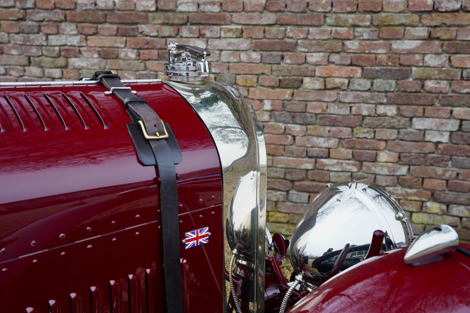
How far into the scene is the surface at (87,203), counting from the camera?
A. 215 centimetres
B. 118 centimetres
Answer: B
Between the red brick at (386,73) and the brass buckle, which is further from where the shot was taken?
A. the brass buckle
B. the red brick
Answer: B
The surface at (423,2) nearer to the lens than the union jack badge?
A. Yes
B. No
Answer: B
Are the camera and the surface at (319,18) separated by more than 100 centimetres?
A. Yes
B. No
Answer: A
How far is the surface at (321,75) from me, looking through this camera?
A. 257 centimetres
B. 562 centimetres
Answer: A
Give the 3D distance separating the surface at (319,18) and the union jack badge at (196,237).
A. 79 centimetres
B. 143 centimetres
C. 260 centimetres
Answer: B
